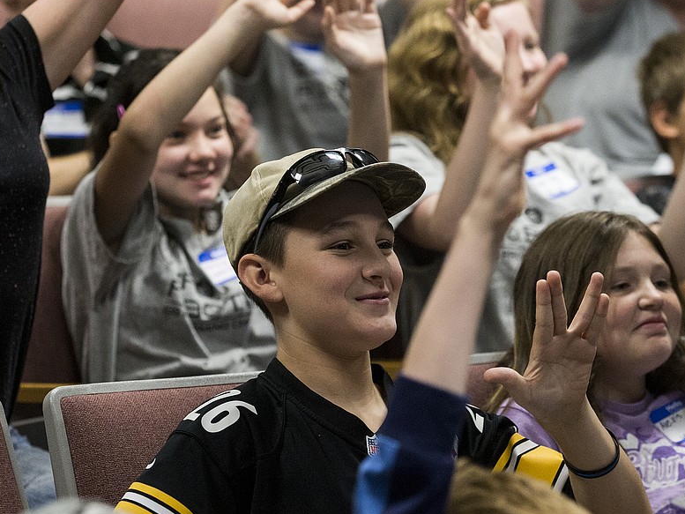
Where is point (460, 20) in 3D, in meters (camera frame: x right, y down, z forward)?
(0.21, -0.41, 4.28)

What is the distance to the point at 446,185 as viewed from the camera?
4.34 metres

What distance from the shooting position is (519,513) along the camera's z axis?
2017mm

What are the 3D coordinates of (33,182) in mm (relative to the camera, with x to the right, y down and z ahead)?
(-472, -114, 3753)

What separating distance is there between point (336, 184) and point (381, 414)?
29 cm

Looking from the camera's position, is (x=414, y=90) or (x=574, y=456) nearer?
(x=574, y=456)

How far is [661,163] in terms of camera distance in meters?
6.12

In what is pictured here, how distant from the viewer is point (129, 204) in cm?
439

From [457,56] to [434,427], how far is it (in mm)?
3129

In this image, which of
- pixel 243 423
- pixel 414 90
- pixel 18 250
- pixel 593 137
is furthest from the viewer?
pixel 593 137

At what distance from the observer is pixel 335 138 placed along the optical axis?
6086 mm

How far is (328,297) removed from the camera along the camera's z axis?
117 inches

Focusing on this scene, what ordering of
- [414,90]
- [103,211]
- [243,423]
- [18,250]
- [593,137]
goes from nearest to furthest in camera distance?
[243,423], [18,250], [103,211], [414,90], [593,137]

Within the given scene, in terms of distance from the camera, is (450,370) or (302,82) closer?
(450,370)

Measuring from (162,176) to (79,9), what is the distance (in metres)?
0.73

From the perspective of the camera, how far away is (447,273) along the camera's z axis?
209cm

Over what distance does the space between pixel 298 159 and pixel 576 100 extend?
12.0 feet

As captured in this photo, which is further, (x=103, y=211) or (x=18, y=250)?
(x=103, y=211)

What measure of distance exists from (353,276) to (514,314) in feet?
2.81

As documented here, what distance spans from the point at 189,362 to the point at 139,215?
0.32 metres

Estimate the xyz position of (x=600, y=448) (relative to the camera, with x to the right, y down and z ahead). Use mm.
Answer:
(300, 222, 2865)

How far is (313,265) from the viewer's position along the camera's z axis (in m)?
3.00

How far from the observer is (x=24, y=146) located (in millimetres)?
3806
